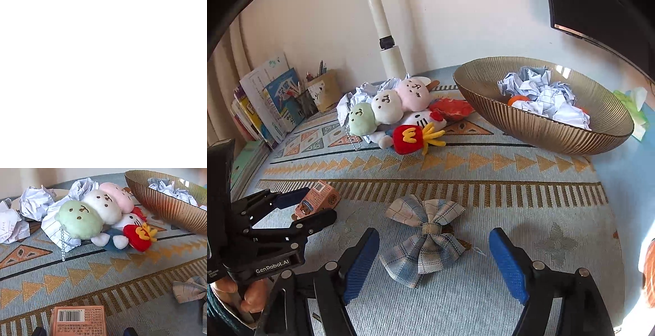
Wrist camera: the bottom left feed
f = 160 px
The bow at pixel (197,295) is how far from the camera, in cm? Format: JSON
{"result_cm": 14.6}
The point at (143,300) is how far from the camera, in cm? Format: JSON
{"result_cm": 15.3}
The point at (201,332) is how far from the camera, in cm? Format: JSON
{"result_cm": 12.6}
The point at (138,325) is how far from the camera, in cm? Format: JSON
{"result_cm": 13.1}
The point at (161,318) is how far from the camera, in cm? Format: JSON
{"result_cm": 13.7}
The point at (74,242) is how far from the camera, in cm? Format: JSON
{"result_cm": 20.0}
